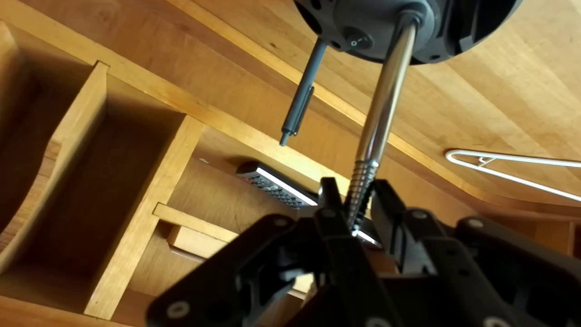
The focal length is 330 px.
The picture puts point [474, 220] at a depth of 12.1 centimeters.
Judging by eye, point [536, 59] is 31.0 centimeters from the camera.
Checking point [236, 266] against point [511, 208], the one with less depth is point [236, 266].
Measured from the camera, point [212, 259] is 10.0 centimeters away.
Measured in 3D, the distance from point [338, 241] to point [536, 59] is 32.1 centimeters.
